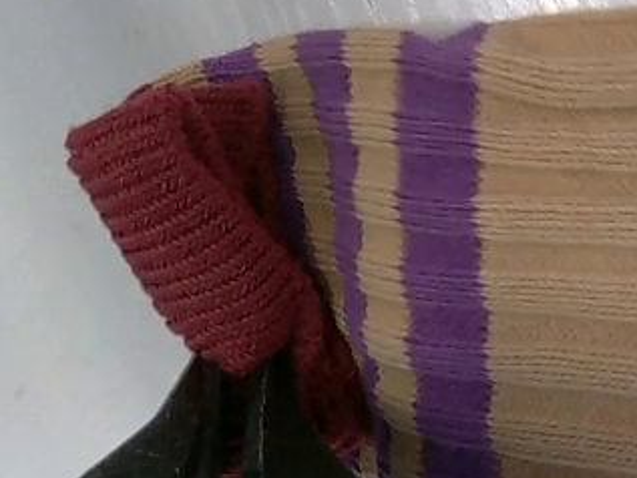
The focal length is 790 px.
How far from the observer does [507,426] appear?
11.3 cm

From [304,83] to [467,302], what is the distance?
4.0 cm

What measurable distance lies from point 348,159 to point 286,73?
17mm

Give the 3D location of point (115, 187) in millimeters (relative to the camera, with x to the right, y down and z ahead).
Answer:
(-31, -8, 119)

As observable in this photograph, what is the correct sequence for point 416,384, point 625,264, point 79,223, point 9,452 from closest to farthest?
point 625,264 → point 416,384 → point 79,223 → point 9,452

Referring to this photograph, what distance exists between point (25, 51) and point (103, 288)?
0.060 m

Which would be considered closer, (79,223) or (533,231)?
(533,231)

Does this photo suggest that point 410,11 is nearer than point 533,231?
No

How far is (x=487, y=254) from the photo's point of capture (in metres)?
0.106

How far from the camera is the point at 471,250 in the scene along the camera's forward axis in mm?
107

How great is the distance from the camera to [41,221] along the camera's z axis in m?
0.201

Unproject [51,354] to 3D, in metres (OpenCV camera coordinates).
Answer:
(-0.075, 0.033, 0.217)

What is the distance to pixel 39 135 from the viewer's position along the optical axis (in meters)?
0.191

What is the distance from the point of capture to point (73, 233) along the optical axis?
0.194 meters

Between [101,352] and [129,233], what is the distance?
0.090 m

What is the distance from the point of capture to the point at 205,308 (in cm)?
12.2

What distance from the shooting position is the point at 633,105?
96 millimetres

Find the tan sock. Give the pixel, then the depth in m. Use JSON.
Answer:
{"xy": [577, 298], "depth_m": 0.102}
